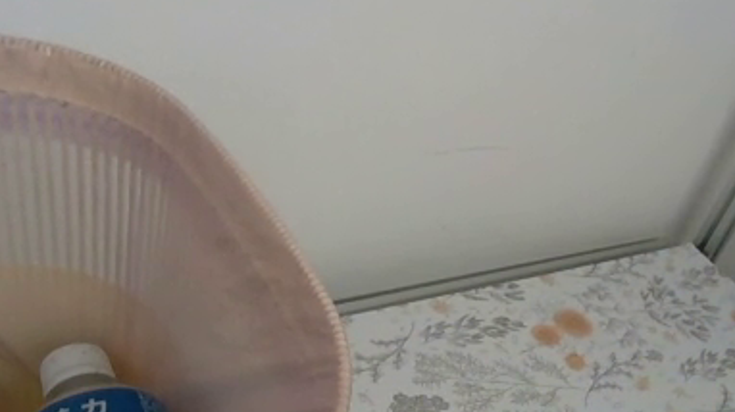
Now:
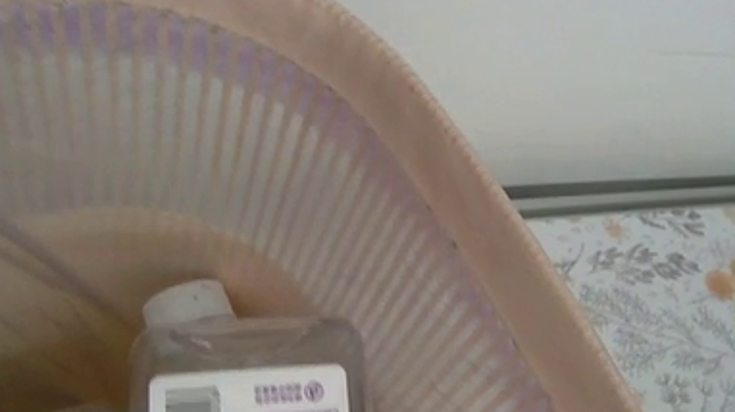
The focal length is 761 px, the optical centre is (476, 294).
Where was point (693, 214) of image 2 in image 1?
[512, 285]
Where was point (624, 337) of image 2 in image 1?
[462, 388]
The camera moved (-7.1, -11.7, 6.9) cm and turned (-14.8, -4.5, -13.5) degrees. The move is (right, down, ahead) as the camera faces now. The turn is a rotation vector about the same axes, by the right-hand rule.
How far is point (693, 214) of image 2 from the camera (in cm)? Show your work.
Same point in image 1: (512, 285)
Lens distortion: small
Without the rotation = (512, 285) rotated by (14.8, 4.5, 13.5) degrees = (599, 101)
Parallax in y = 101 - 214 = -113 px
Pixels from centre = 101 - 294 = -193 px
Depth = (focal length · move down - pixels from centre · move ahead) / parallax = (761 · (-11.7) - (-193) · 6.9) / (-113) = (-8903.7 - (-1331.7)) / (-113) = -7572 / (-113) = 67.0 cm
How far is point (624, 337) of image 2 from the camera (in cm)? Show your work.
Same point in image 1: (462, 388)
Lens distortion: small
Without the rotation = (462, 388) rotated by (14.8, 4.5, 13.5) degrees = (523, 193)
Parallax in y = 193 - 337 = -144 px
Pixels from centre = 193 - 294 = -101 px
Depth = (focal length · move down - pixels from centre · move ahead) / parallax = (761 · (-11.7) - (-101) · 6.9) / (-144) = (-8903.7 - (-696.9)) / (-144) = -8206.8 / (-144) = 57.0 cm
